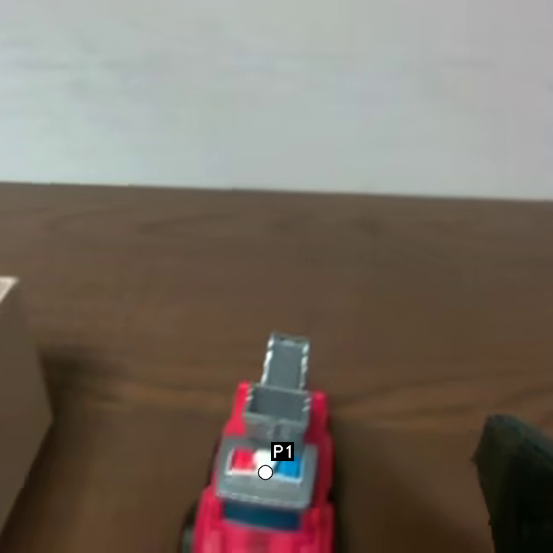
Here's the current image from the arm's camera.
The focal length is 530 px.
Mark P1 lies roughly 4.9 in from the fingertips.
